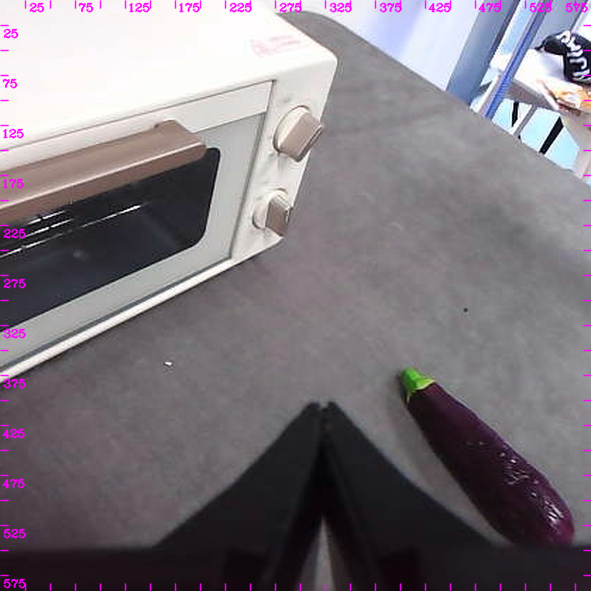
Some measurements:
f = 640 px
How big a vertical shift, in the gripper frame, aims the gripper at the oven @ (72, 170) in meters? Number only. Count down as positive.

-0.019

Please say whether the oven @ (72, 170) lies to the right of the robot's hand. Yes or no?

no

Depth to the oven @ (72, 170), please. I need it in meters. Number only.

0.309

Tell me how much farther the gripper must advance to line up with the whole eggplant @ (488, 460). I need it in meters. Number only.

0.283

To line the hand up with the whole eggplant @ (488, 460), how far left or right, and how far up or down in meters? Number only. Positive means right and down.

+0.119, +0.200

